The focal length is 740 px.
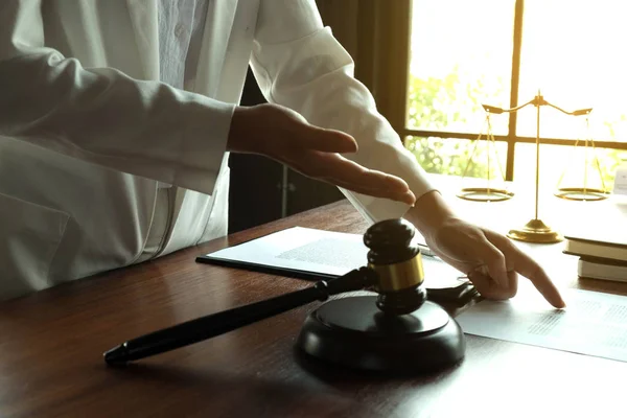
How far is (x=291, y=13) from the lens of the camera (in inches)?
51.3

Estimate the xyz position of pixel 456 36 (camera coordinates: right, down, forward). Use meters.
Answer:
(0.61, -0.74, 3.18)

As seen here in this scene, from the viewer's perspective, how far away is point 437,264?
3.84 ft

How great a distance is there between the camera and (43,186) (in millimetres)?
1051

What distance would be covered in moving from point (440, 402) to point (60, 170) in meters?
0.67

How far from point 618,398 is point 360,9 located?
2.79 meters

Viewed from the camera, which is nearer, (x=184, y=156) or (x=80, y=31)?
(x=184, y=156)

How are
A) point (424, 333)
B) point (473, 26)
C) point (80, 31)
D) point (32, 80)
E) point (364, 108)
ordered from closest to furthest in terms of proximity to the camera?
1. point (424, 333)
2. point (32, 80)
3. point (80, 31)
4. point (364, 108)
5. point (473, 26)

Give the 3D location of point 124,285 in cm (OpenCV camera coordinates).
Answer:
(-26, 10, 101)

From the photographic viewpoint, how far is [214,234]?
143 cm

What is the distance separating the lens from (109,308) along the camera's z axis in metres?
0.90

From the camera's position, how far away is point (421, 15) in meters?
3.26

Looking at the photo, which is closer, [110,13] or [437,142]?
[110,13]

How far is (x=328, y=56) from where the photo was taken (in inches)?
51.6

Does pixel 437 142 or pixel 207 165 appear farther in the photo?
pixel 437 142

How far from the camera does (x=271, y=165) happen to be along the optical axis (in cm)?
353

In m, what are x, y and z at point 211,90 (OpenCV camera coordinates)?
(-0.17, -0.20, 1.24)

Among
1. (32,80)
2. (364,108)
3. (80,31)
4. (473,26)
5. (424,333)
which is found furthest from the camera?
(473,26)

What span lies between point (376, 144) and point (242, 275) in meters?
0.30

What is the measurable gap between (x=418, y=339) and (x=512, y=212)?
45.7 inches

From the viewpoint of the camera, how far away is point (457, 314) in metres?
0.90

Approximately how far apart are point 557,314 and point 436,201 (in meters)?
0.25

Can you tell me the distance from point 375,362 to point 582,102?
8.10 feet
